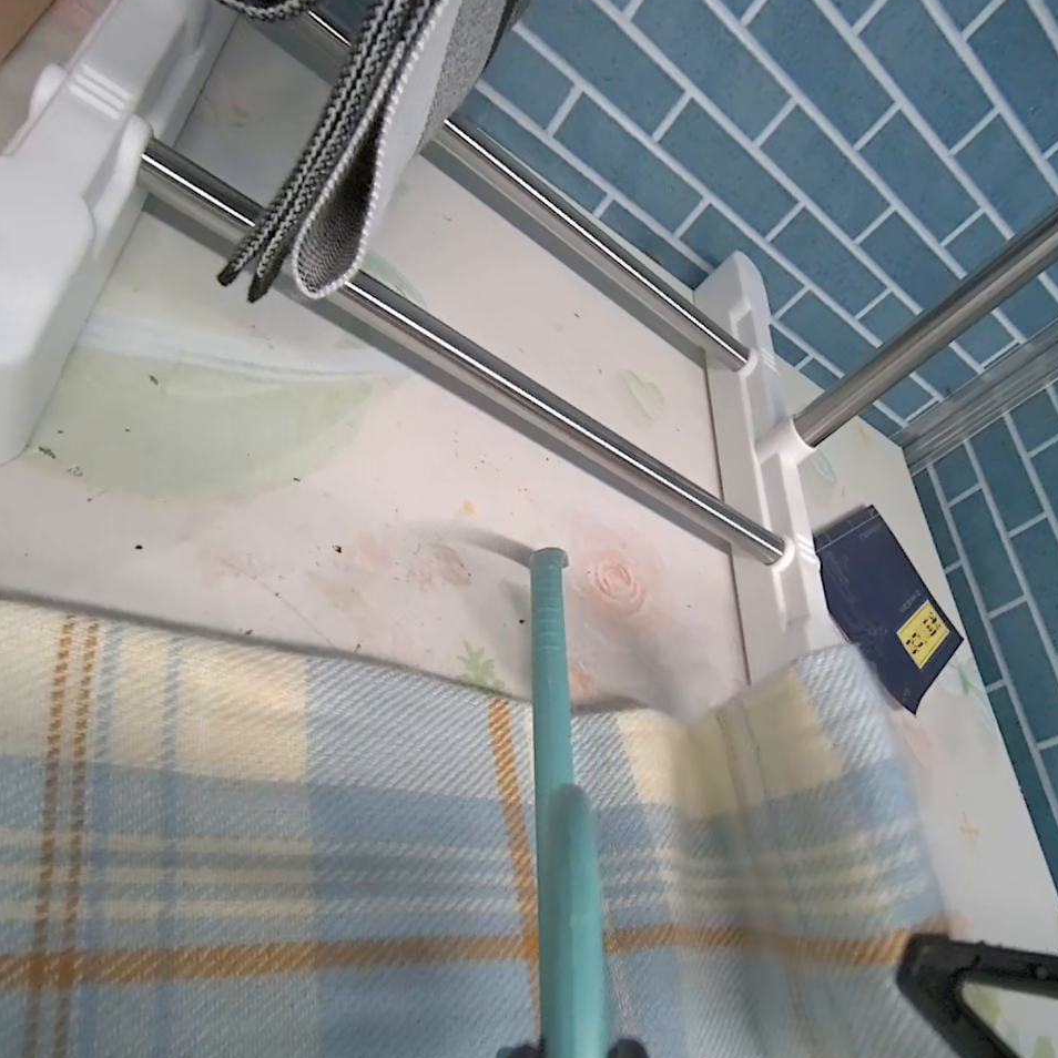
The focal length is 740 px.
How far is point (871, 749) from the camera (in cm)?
25.5
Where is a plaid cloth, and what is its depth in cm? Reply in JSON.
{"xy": [36, 927], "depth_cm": 16.7}
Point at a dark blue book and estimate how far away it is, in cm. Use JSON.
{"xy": [885, 613], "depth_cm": 55.2}
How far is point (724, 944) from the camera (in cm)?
29.3
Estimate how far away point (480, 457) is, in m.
0.35
